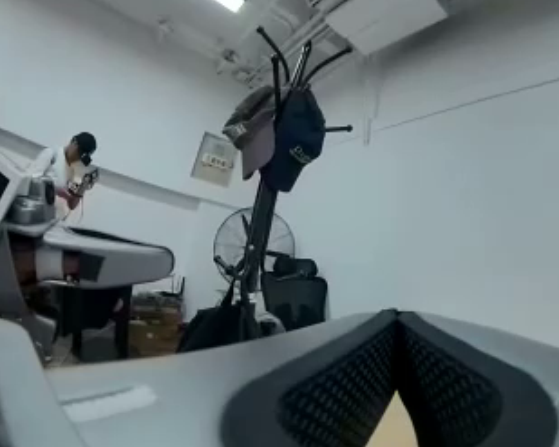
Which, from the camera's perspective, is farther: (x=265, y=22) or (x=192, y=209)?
(x=192, y=209)

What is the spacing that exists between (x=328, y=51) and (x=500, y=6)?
1747 millimetres

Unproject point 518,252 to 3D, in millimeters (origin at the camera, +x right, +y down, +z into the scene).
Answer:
(1039, 177, 923)

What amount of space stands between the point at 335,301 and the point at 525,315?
1.33m

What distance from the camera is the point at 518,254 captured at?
922mm

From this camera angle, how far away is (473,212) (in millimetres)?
1158

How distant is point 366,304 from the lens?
5.744 ft

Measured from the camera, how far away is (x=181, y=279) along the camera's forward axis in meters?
3.19

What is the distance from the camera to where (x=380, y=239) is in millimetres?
1724

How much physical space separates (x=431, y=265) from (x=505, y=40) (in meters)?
1.48

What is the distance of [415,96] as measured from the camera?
164.0 centimetres

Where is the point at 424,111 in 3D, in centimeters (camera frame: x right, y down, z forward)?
(92.2, -75.3, 154.6)

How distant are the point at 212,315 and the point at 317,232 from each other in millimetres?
1822

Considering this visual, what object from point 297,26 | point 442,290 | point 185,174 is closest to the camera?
point 442,290

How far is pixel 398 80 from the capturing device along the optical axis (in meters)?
1.82

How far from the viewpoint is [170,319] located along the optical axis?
294.9 cm

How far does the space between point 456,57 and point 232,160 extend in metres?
2.65

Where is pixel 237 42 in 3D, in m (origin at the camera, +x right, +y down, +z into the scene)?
(-0.539, -1.757, 2.551)

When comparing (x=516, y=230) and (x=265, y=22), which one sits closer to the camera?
(x=516, y=230)

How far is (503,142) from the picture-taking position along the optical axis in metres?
1.03

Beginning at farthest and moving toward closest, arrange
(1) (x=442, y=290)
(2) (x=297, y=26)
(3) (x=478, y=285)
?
(2) (x=297, y=26)
(1) (x=442, y=290)
(3) (x=478, y=285)

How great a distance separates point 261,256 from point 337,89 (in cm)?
239.1
